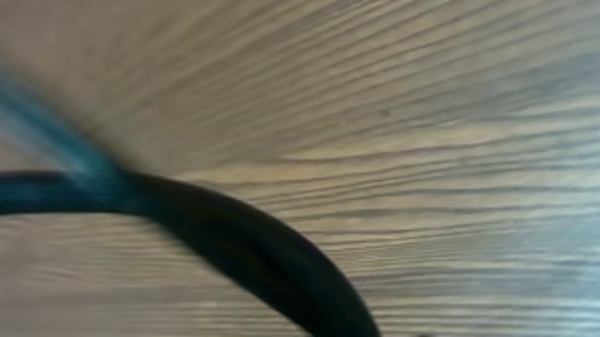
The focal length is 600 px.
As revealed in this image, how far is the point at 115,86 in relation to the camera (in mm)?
474

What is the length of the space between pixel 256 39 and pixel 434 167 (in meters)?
0.156

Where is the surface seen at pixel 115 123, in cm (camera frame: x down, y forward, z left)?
(-3.4, 46.7, 13.3)

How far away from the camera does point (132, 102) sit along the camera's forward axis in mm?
458

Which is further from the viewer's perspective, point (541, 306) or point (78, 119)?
point (78, 119)

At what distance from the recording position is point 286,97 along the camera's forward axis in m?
0.369

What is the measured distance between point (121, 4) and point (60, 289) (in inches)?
8.67

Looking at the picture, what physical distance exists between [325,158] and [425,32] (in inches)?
3.54

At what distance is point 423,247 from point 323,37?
0.141m

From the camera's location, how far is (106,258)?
0.447 metres

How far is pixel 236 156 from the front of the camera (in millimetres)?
387

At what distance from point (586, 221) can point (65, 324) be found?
0.368 meters

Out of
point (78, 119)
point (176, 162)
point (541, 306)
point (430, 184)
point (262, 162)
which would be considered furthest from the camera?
point (78, 119)

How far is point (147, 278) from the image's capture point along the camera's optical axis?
41.8 centimetres

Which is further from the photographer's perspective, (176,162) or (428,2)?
(176,162)

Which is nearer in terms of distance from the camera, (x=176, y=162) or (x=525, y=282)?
(x=525, y=282)

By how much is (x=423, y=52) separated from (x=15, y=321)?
1.246ft

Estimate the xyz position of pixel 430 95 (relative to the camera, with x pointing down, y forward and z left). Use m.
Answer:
(-0.039, 0.309, -0.069)

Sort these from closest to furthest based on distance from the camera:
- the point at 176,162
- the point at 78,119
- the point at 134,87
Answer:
the point at 176,162 → the point at 134,87 → the point at 78,119

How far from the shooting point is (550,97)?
10.61 inches

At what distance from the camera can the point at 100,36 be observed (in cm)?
49.8

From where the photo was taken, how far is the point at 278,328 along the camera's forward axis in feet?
1.132

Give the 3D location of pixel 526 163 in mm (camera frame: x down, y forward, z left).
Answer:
(-2, 272, -107)
